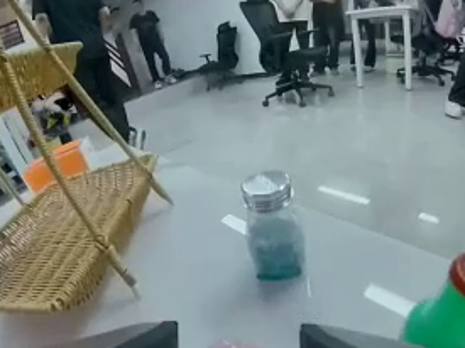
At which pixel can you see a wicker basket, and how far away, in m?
(58, 225), 0.315 meters

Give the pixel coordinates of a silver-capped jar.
(273, 225)

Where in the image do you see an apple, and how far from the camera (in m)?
not in this picture

